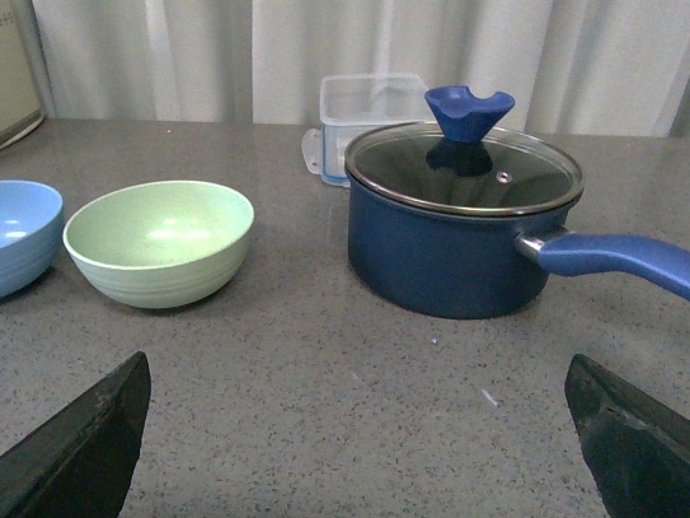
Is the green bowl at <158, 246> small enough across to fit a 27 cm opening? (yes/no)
Yes.
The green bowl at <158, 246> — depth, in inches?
16.4 in.
